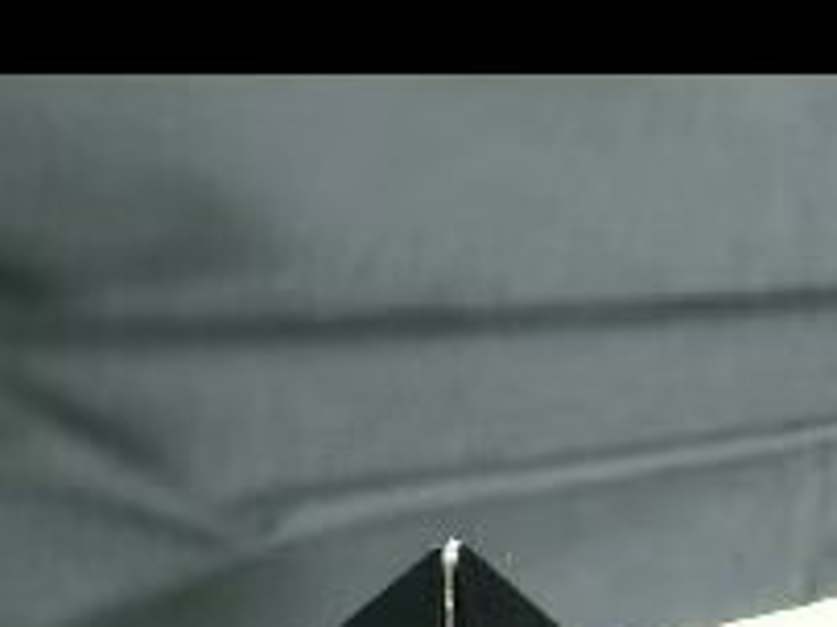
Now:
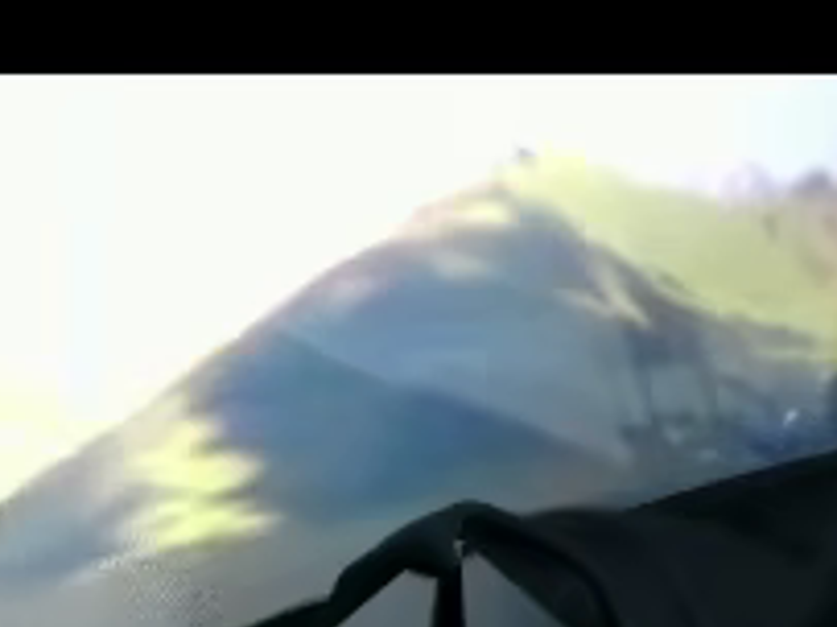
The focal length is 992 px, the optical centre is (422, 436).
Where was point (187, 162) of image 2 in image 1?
out of view
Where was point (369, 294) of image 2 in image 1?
out of view
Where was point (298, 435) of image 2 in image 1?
out of view
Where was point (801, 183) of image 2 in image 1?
out of view
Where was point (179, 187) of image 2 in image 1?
out of view
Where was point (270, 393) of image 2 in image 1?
out of view
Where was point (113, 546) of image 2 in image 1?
out of view
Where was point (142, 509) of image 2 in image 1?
out of view
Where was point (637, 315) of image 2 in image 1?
out of view
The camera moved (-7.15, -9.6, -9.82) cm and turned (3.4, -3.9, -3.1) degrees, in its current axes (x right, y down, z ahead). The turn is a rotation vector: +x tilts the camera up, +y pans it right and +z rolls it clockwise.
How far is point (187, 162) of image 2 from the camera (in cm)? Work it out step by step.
Match in image 1: out of view, so can't triangulate
Depth by eye ≈ 21.7 cm
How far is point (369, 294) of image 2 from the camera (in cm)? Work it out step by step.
Match in image 1: out of view, so can't triangulate
Depth by eye ≈ 24.7 cm
